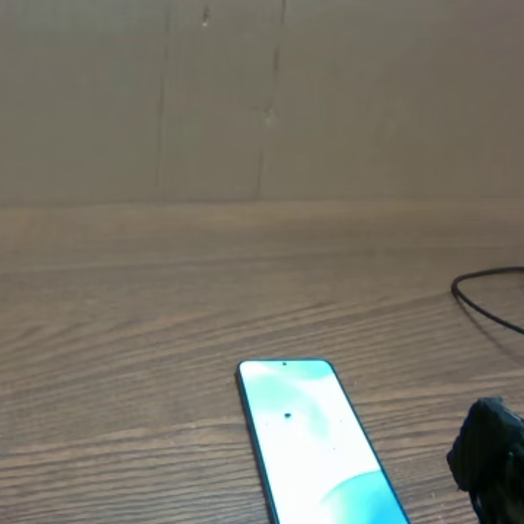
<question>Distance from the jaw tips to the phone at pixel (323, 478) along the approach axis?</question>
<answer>0.123 m</answer>
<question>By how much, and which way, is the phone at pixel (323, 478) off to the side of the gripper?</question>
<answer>right by 0.071 m</answer>
